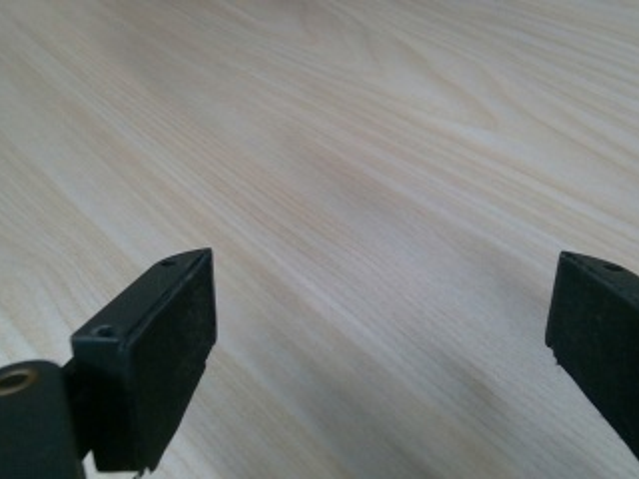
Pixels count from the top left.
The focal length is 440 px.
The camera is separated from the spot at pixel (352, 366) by 12.9 centimetres.
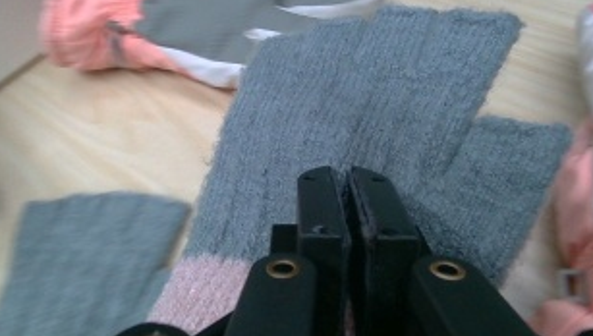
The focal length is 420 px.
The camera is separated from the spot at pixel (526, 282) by 16.7 centimetres.
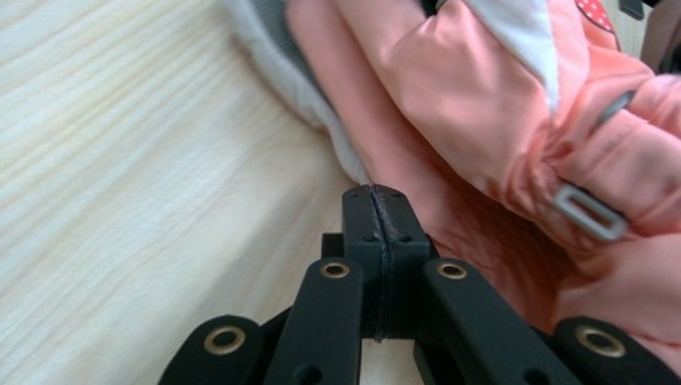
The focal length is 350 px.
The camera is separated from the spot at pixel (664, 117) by 10.4 centimetres.
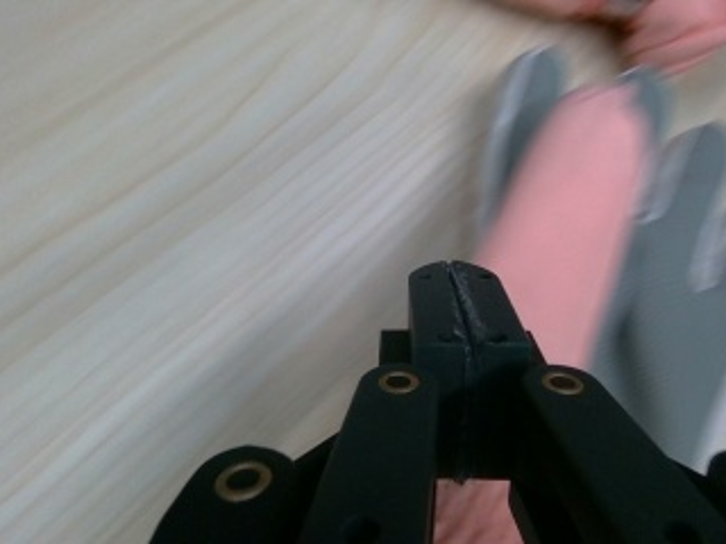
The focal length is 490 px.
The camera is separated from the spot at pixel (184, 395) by 14.9 centimetres.
